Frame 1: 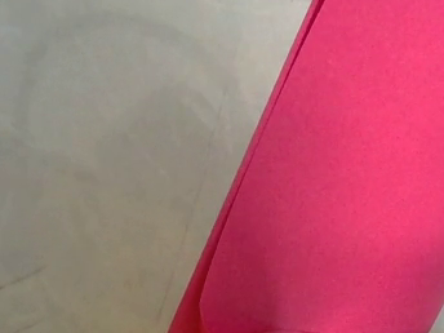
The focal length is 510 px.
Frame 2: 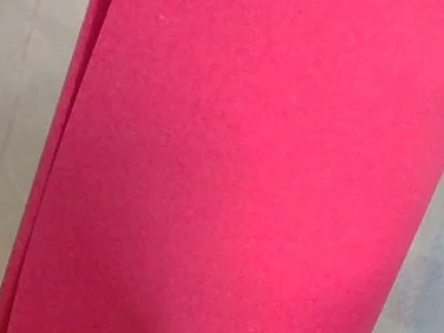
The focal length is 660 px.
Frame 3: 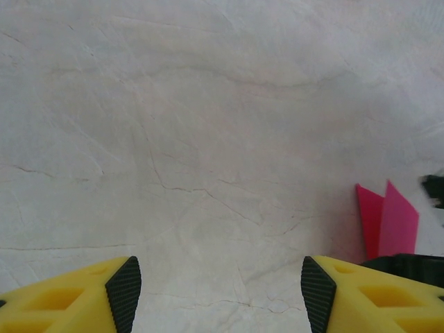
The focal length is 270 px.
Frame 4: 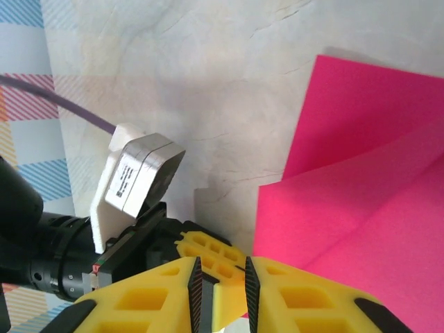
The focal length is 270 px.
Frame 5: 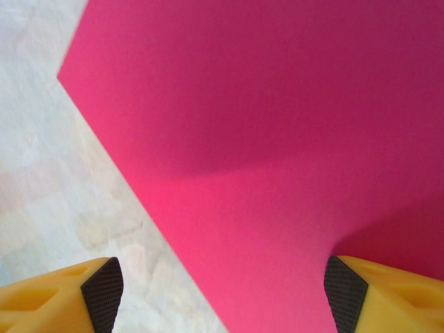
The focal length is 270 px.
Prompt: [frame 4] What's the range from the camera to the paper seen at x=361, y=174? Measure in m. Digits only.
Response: 0.123

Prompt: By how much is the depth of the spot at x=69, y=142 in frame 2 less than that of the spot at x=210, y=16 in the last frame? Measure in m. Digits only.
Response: 0.020

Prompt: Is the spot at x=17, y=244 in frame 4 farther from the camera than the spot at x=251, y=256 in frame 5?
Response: yes

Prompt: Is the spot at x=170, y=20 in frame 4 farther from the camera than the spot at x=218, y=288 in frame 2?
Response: yes

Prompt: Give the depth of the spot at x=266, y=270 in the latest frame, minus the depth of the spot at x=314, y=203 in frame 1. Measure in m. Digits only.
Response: 0.023

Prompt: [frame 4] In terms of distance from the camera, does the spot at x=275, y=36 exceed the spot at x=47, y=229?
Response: no

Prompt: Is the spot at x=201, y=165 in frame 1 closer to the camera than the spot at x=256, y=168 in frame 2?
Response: yes

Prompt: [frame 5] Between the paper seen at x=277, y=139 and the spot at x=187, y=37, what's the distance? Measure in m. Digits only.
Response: 0.046

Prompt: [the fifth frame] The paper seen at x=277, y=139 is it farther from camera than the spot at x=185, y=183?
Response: no

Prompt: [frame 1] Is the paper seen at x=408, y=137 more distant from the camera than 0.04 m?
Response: yes

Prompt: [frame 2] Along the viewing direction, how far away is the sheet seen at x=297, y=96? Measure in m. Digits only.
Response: 0.093

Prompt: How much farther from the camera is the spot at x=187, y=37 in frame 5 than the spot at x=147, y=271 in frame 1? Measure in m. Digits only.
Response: 0.023

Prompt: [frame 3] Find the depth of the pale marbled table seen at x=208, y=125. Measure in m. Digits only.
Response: 0.251

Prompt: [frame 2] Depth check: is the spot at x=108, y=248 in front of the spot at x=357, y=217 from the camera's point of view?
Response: yes

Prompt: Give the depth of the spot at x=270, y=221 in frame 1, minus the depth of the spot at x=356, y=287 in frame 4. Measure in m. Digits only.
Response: -0.055

